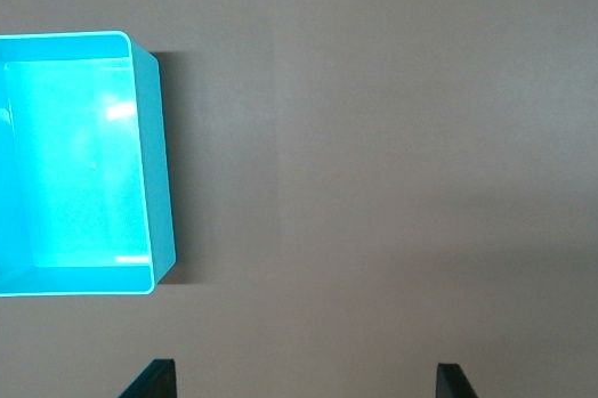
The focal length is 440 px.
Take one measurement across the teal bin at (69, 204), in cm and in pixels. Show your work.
True size ~ 32.5 cm
Opposite edges: (66, 34), (71, 293)
Apparent size = sqrt((71 - 66)**2 + (293 - 34)**2) = 259 px
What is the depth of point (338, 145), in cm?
62.3
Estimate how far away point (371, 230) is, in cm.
64.5
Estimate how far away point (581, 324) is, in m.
0.663
